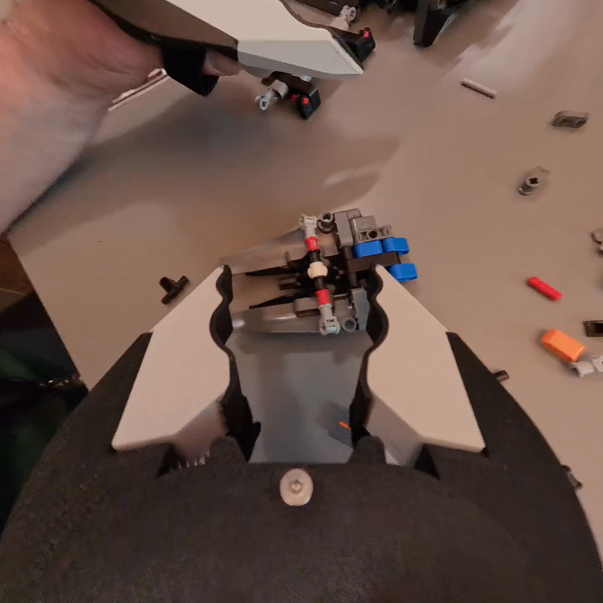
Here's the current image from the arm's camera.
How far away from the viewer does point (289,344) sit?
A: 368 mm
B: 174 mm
B

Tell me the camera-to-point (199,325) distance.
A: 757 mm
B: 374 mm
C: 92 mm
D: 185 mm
C

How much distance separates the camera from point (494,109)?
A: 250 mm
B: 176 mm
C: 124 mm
B

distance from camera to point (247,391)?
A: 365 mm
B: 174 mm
B

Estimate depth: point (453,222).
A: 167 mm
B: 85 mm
A

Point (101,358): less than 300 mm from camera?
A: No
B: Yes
B

